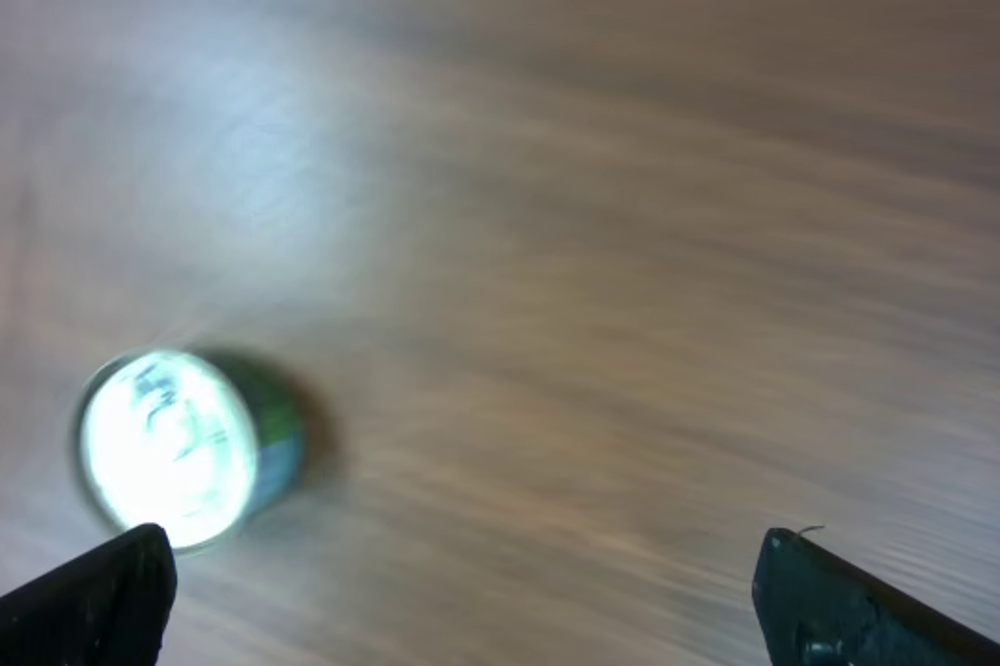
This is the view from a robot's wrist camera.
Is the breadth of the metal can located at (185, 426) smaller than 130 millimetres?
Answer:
yes
